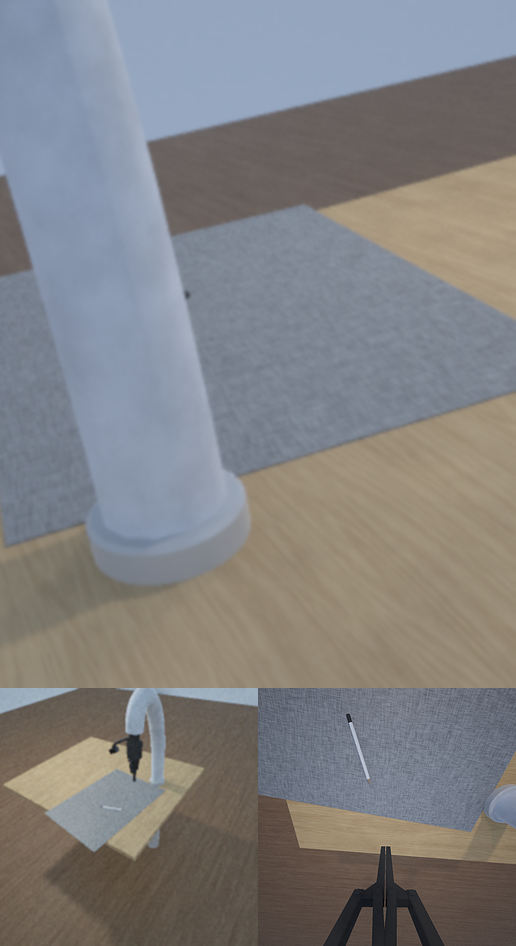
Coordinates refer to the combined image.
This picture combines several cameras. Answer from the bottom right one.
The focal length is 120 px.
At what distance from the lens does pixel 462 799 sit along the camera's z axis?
0.983 feet

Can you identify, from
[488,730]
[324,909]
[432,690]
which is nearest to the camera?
[432,690]

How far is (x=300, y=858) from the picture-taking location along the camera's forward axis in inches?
48.69

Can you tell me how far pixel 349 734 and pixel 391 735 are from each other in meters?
0.084

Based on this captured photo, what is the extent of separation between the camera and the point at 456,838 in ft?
1.148

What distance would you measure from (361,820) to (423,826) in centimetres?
16.7

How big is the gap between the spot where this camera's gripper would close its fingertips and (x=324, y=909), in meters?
2.009

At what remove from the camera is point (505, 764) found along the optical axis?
26.5 centimetres

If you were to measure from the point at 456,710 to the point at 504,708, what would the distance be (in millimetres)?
84

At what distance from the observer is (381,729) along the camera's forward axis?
24.5 centimetres

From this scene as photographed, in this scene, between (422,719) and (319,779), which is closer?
(422,719)

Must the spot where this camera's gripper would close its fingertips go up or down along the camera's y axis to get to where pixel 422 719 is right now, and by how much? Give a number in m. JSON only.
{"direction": "up", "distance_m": 0.224}

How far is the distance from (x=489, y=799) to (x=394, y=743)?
0.824 ft

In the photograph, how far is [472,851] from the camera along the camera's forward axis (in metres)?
0.367

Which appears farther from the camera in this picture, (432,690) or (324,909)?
(324,909)

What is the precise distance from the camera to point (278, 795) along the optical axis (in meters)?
0.309

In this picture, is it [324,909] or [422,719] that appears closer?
[422,719]

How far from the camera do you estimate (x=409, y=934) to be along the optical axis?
1.813 meters

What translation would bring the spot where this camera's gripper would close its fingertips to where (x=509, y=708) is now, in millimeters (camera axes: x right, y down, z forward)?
(224, -236, 76)

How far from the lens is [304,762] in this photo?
275 mm

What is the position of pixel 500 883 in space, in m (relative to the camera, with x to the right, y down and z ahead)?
(1.192, 0.696, 1.304)

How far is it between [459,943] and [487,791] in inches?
104.79

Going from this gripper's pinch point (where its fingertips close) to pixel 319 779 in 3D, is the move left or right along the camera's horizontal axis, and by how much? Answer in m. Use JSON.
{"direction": "left", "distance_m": 0.155}

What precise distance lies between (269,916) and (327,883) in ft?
3.913

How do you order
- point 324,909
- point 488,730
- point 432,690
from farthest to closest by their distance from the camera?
point 324,909 → point 488,730 → point 432,690

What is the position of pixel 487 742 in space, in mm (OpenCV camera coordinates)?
(201, -149, 249)

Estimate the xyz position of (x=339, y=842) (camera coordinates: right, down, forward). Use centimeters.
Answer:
(-14.0, 7.4, 36.7)
